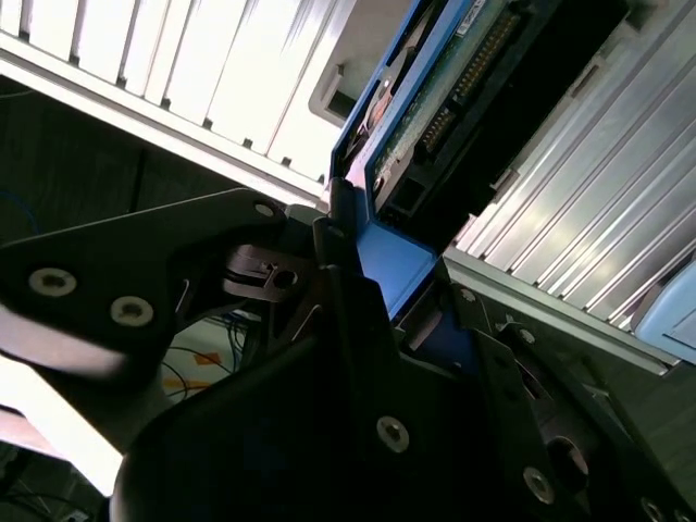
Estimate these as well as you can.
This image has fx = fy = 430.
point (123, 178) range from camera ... 51.1 inches.
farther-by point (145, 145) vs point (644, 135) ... 32.9 inches.
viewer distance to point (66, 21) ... 13.8 inches.
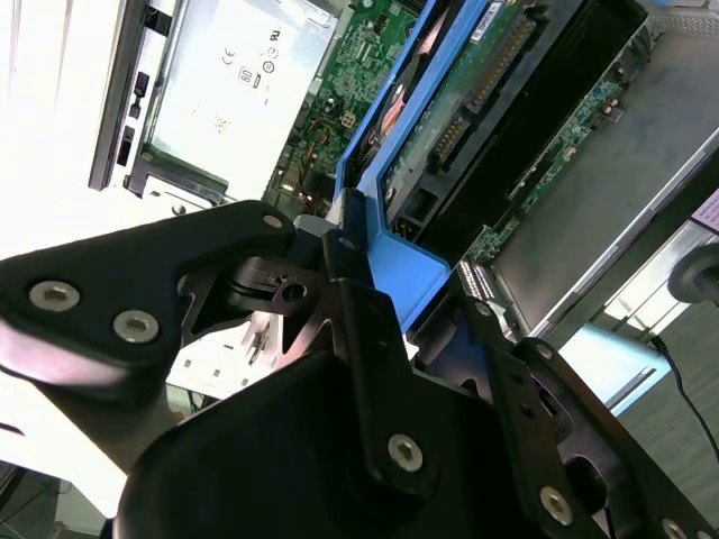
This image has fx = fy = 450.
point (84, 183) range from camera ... 11.4 inches.
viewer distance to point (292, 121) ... 10.7 inches.
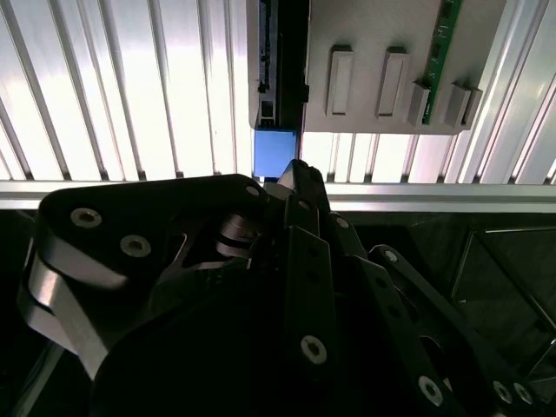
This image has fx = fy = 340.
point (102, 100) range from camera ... 12.5 inches.
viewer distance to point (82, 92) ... 12.4 inches.
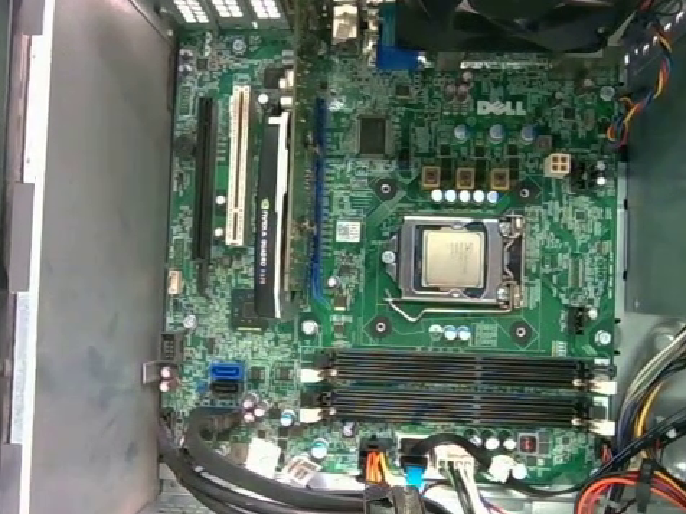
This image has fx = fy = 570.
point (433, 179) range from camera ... 12.0 inches.
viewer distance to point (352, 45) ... 12.3 inches.
